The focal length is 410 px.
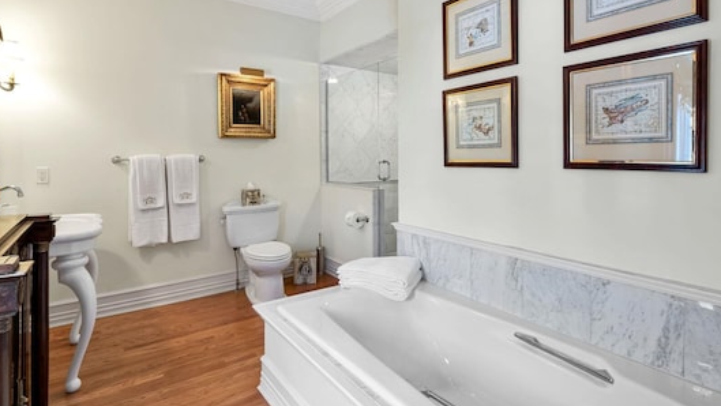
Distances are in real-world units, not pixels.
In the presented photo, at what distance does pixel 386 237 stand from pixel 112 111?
2.23 m

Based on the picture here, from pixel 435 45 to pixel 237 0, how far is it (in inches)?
78.4

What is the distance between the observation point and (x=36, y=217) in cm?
165

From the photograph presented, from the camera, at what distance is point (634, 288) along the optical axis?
1424 mm

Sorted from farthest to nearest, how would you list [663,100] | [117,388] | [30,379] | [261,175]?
[261,175]
[117,388]
[30,379]
[663,100]

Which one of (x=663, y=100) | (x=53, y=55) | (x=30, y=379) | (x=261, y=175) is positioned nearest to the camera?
(x=663, y=100)

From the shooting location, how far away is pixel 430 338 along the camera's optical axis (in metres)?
2.01

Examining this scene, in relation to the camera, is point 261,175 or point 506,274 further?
point 261,175

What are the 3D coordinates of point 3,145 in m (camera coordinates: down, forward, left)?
(-0.36, 2.54, 2.22)

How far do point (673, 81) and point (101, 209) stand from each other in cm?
330

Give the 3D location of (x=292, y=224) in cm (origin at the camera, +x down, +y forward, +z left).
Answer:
(19, 378, 63)

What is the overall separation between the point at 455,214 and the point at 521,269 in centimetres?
45

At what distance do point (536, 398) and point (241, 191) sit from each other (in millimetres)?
2664

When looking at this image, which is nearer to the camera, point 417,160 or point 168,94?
point 417,160

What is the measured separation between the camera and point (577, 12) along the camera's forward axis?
153 cm

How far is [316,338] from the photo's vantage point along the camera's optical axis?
5.48ft

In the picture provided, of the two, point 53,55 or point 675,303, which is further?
point 53,55

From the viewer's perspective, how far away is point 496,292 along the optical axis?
190 centimetres

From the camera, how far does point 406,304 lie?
2.13 m

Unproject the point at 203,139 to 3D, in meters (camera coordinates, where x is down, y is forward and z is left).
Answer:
(-0.51, 3.25, 1.25)

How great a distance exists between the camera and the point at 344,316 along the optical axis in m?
2.04

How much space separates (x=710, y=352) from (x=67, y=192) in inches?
137

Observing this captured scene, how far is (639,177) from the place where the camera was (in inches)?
54.8
